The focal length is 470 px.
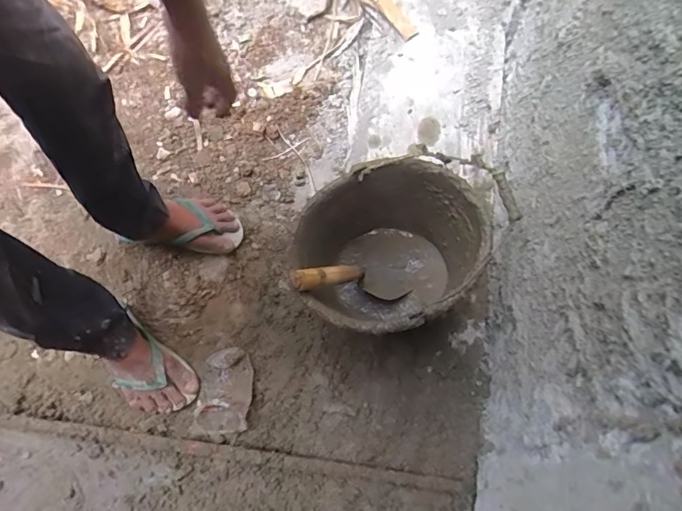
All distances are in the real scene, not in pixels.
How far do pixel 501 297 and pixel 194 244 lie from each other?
614 mm

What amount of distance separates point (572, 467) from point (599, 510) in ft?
0.18

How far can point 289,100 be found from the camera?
3.684ft

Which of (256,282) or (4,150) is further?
(4,150)

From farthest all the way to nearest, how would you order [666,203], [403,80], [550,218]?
[403,80]
[550,218]
[666,203]

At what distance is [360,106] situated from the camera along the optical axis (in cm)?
107.5

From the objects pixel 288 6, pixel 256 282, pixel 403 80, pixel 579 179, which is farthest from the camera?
pixel 288 6

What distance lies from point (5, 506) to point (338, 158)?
89.1 centimetres

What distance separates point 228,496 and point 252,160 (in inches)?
27.36

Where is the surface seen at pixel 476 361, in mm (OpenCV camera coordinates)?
(240, 188, 830)

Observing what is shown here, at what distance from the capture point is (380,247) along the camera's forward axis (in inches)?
34.94

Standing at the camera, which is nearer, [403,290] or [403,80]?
[403,290]

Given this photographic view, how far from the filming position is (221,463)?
790 mm

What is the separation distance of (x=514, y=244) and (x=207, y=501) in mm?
664

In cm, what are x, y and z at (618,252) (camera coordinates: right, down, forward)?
(26.0, -0.2, 44.0)

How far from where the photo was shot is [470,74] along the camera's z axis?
1053mm

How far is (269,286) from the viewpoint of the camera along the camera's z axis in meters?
0.98

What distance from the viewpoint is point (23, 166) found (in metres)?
1.08

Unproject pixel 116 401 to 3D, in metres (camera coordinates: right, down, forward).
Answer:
(-0.439, 0.286, 0.914)

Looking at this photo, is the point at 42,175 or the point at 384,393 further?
the point at 42,175

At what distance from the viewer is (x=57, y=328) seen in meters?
0.70

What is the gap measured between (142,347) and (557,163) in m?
0.78

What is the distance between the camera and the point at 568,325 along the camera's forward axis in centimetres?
52.1
